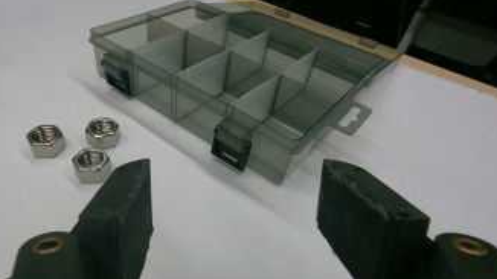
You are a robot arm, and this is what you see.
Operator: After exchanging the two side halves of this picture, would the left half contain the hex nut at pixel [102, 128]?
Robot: no
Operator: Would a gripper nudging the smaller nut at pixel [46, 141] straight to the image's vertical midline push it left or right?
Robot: right
